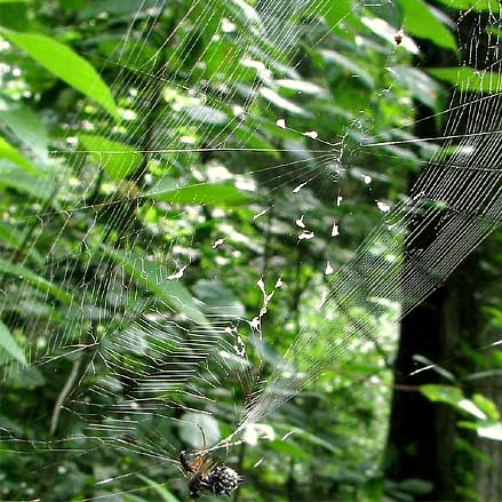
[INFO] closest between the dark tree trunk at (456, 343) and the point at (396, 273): point at (396, 273)
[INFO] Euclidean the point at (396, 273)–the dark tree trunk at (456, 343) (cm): 127.6
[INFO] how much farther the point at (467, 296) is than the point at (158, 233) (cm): 131.9
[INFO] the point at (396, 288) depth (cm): 105.5
